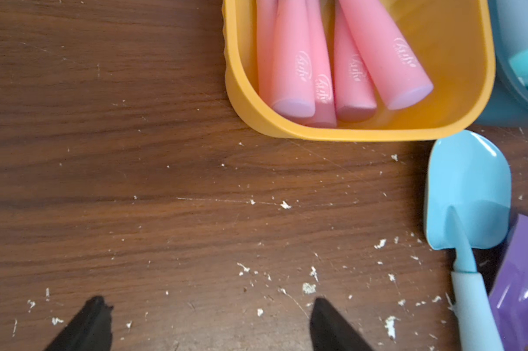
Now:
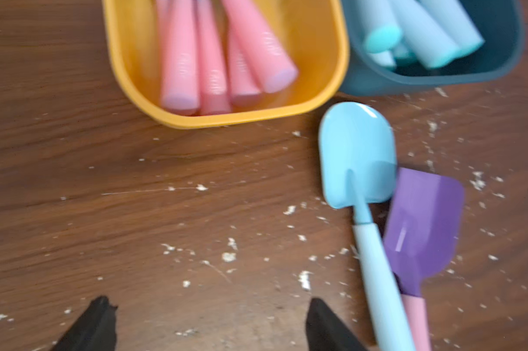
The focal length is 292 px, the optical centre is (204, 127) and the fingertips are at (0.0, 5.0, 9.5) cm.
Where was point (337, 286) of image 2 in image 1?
[426, 339]
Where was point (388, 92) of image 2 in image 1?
[510, 123]
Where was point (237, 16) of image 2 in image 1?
[358, 16]
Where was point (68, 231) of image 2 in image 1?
[137, 234]
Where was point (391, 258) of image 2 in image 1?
[495, 316]
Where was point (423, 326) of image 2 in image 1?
out of view
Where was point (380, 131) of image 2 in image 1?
[495, 168]
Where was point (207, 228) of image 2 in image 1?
[288, 252]
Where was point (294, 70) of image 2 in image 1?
[431, 87]
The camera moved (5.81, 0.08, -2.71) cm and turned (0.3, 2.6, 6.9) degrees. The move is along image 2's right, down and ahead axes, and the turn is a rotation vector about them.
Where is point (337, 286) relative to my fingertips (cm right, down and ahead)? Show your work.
Same point in image 1: (426, 339)
Lens distortion: small
With the camera's turn undone = (426, 339) rotated by (-0.3, -2.6, -6.9) degrees = (429, 307)
Disparity in x = 429 - 337 = 92 px
Pixels from centre = 429 - 204 = 225 px
Depth = (focal length * move right - pixels from centre * move ahead) / disparity = (292 * 5.81 - 225 * (-2.71)) / 92 = (1696.52 - (-609.75)) / 92 = 2306.27 / 92 = 25.1 cm
Right of the camera ~ 11.4 cm
Down from the camera ~ 12.8 cm
Offset = (right, down, depth) - fingertips = (11.4, 12.8, 25.1) - (0.0, 5.0, 9.5) = (11.4, 7.8, 15.6) cm
Between the fingers? no
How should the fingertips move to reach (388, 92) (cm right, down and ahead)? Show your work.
Same point in image 1: (510, 123)
Lens distortion: small
With the camera's turn undone = (510, 123) rotated by (-0.3, -2.6, -6.9) degrees = (481, 90)
Disparity in x = 481 - 388 = 93 px
Pixels from centre = 481 - 204 = 277 px
Depth = (focal length * move right - pixels from centre * move ahead) / disparity = (292 * 5.81 - 277 * (-2.71)) / 93 = (1696.52 - (-750.67)) / 93 = 2447.19 / 93 = 26.3 cm
Right of the camera ~ 16.6 cm
Down from the camera ~ -3.0 cm
Offset = (right, down, depth) - fingertips = (16.6, -3.0, 26.3) - (0.0, 5.0, 9.5) = (16.6, -8.0, 16.8) cm
Between the fingers? no
